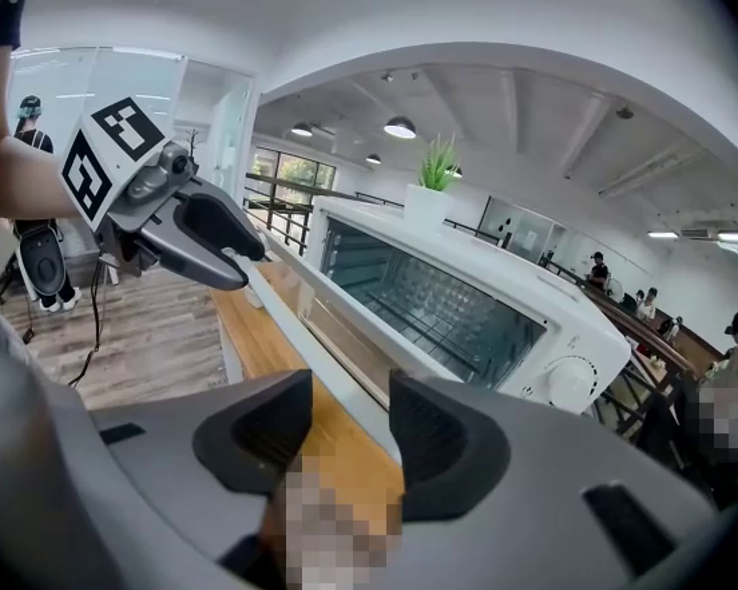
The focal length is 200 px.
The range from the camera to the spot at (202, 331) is 42.3 in.
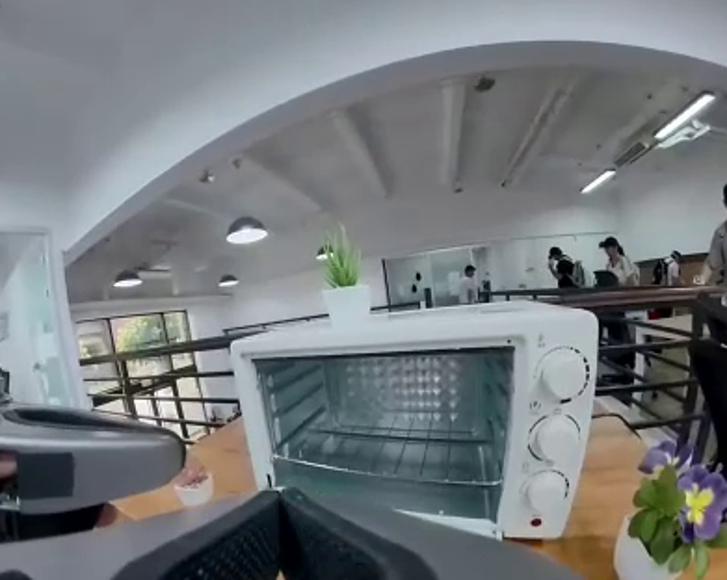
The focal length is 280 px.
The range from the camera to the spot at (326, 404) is 21.8 in.
